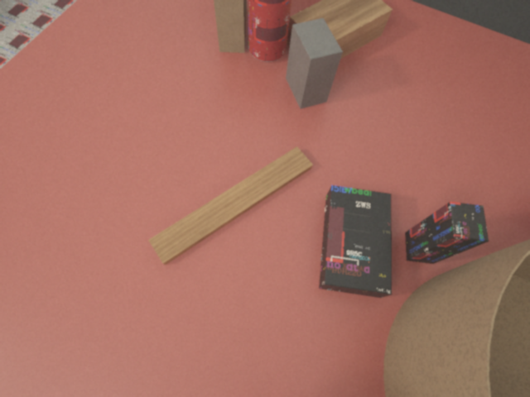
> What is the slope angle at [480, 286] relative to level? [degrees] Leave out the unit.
90
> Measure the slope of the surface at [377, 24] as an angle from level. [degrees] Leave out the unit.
90
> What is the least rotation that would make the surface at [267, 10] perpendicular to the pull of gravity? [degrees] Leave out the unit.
90
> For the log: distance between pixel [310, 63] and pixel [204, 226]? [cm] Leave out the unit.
21
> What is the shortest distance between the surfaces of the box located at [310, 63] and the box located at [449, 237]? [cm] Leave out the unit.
20
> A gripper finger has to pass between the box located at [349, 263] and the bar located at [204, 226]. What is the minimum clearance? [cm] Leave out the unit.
4
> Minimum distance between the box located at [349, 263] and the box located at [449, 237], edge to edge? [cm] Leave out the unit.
3
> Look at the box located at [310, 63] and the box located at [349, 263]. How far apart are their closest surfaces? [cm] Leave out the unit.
13
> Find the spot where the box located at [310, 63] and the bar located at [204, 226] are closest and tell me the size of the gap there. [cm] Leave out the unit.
6
